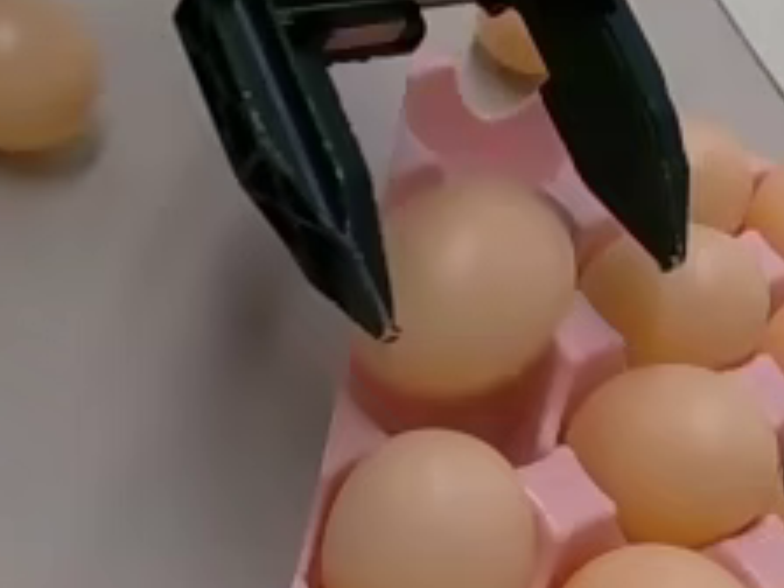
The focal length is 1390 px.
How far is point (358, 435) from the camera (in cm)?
26.9
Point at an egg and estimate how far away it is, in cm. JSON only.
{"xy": [474, 281], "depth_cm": 27.6}
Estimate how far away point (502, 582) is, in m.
0.248
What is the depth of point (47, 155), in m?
0.350
